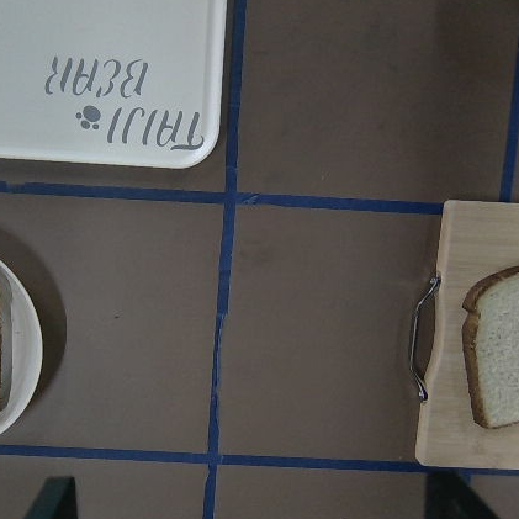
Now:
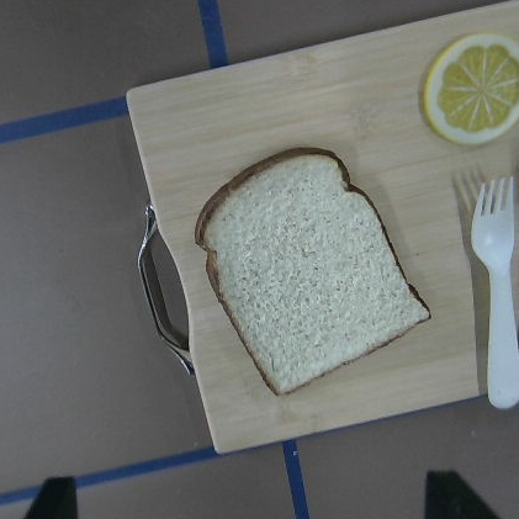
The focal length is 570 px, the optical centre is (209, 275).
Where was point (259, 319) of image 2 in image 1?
[491, 369]
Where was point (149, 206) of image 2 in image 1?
[435, 275]
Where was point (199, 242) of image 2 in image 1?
[468, 306]
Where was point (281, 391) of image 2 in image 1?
[490, 425]
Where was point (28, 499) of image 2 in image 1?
[265, 466]
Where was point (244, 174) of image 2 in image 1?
[512, 270]
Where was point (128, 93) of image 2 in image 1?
[447, 202]
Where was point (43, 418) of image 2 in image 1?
[304, 405]
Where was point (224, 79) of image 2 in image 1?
[513, 209]
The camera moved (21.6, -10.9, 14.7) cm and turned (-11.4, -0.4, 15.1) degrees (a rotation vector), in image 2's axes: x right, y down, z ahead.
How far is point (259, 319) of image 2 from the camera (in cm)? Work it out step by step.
In image 1: (491, 369)
Lens distortion: small
With the camera's turn undone = (491, 369) rotated by (11.4, 0.4, -15.1) degrees = (496, 179)
Shift in x = 496 - 259 = 237 px
Pixels from centre = 496 - 209 = 287 px
Depth = (focal length × move right - pixels from centre × move ahead) / shift = (570 × 21.6 - 287 × 14.7) / 237 = (12312 - 4218.9) / 237 = 8093.1 / 237 = 34.1 cm
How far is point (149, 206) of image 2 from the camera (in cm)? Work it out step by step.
In image 1: (435, 275)
Lens distortion: small
With the camera's turn undone = (435, 275) rotated by (11.4, 0.4, -15.1) degrees = (423, 99)
Shift in x = 423 - 149 = 274 px
Pixels from centre = 423 - 209 = 214 px
Depth = (focal length × move right - pixels from centre × move ahead) / shift = (570 × 21.6 - 214 × 14.7) / 274 = (12312 - 3145.8) / 274 = 9166.2 / 274 = 33.5 cm
